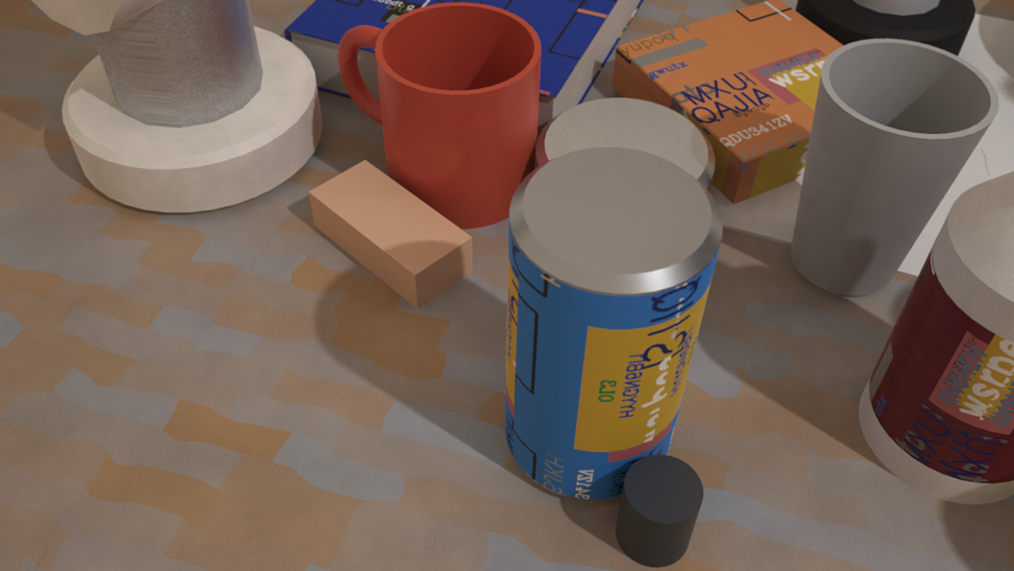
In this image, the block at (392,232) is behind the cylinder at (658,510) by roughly 11cm.
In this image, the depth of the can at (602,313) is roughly 28cm.
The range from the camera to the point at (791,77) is 50cm.
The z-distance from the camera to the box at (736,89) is 49cm.
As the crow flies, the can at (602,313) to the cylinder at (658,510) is 8cm.
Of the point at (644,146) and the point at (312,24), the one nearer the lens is the point at (644,146).
